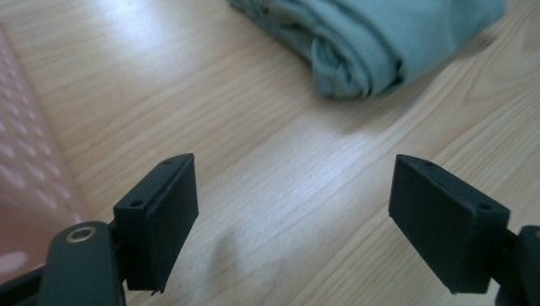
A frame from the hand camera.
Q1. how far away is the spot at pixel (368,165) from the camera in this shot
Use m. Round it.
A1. Roughly 0.14 m.

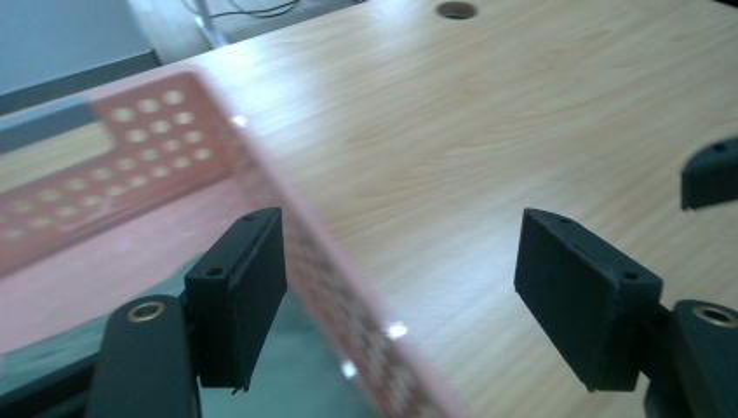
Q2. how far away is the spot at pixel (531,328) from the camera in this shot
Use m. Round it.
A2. Roughly 0.21 m.

